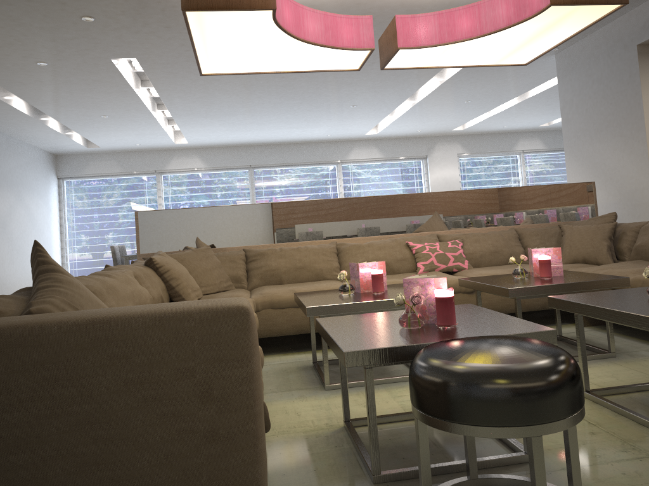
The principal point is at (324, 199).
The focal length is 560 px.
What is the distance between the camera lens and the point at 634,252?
3775 millimetres

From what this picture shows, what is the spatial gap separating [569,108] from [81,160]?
8.38 m

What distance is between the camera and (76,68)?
5.41 metres

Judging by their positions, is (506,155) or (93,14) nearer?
(93,14)

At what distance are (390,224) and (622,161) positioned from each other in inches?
94.4

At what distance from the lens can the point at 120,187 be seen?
1060cm

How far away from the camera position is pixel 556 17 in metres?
3.28

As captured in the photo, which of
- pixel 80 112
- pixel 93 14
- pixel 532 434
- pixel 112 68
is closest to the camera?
pixel 532 434

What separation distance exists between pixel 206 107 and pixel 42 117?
7.59ft

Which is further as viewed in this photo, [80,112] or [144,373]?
[80,112]

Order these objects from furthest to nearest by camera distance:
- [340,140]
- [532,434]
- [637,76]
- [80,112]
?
[340,140] → [80,112] → [637,76] → [532,434]

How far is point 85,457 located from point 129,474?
9cm

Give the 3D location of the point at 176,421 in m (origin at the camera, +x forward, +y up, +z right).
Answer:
(1.12, -0.44, -0.30)

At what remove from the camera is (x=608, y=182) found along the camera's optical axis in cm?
539

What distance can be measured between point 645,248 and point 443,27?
194 centimetres

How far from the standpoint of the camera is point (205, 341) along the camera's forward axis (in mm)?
1141

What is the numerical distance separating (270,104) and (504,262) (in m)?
4.30

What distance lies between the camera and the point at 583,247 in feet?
12.8

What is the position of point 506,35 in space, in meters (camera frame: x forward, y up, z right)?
(3.54, 1.03, 1.15)

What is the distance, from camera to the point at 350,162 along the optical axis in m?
11.2

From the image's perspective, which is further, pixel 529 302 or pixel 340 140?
pixel 340 140

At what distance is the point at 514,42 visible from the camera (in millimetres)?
3697

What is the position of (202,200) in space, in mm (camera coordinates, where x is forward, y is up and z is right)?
(10802, -25, -2352)
